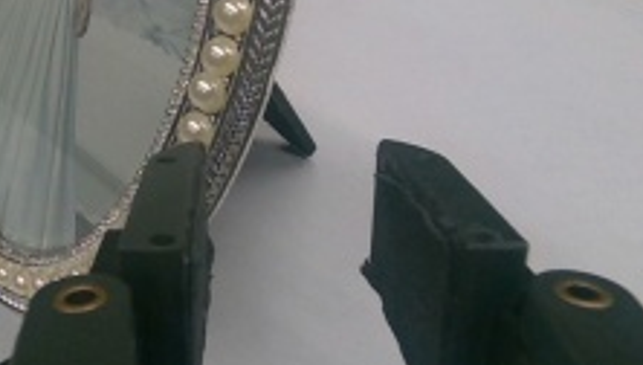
Which of these two is further from the camera: the surface at (273, 204), the surface at (18, 221)? Answer in JSON.
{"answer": "surface at (273, 204)"}

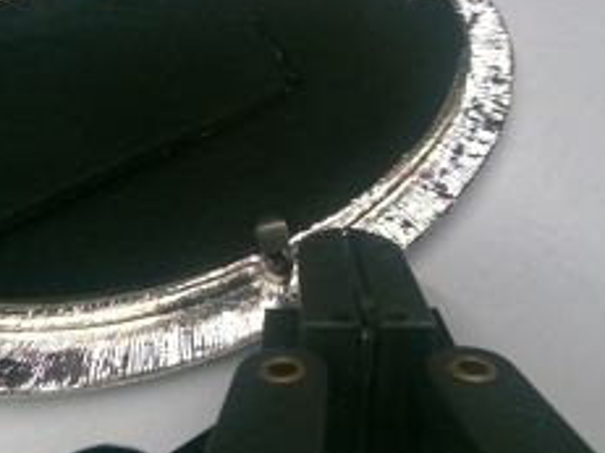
Which of these two is further from the camera: the surface at (187, 360), the surface at (106, 124)? Answer in JSON.
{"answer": "surface at (106, 124)"}

